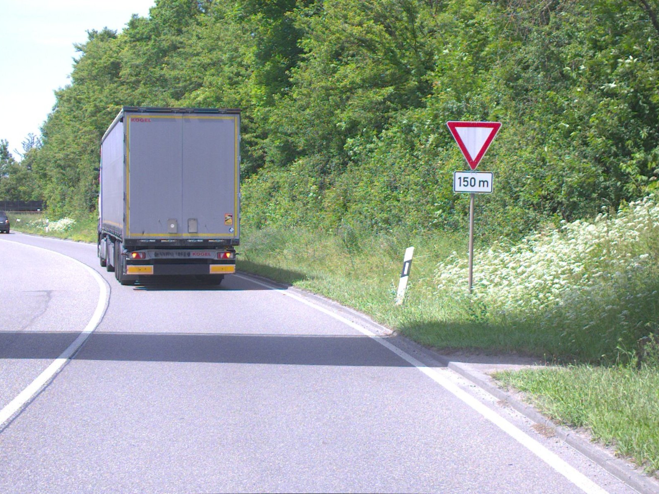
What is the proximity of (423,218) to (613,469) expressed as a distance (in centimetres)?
2643

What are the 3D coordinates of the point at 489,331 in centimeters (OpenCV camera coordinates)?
(186, 97, 1647)

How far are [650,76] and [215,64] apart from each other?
44.8 metres

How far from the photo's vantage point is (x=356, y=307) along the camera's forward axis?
77.8 feet

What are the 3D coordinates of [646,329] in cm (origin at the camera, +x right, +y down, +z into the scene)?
(349, 90, 1560)

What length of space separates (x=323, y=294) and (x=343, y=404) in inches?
642

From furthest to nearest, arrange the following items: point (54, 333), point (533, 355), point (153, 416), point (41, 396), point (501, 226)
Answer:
point (501, 226), point (54, 333), point (533, 355), point (41, 396), point (153, 416)

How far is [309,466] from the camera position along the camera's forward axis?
8.86m

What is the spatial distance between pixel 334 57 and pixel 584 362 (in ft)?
110

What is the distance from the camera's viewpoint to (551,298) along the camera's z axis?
18534 millimetres

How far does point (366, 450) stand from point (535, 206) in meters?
17.7

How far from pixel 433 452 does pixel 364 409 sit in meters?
2.13

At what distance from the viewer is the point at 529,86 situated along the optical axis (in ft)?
95.0

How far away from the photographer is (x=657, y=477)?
8030mm

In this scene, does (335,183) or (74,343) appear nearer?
(74,343)

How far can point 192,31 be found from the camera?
249 feet

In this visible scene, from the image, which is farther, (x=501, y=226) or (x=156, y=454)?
(x=501, y=226)

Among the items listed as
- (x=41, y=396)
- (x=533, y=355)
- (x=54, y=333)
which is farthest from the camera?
(x=54, y=333)

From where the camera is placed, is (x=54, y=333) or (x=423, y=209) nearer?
(x=54, y=333)

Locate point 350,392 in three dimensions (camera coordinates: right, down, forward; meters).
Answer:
(0.18, 1.29, 12.62)

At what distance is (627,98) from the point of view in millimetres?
25263

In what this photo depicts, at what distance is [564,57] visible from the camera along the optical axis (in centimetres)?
2680

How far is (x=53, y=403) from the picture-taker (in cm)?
1182
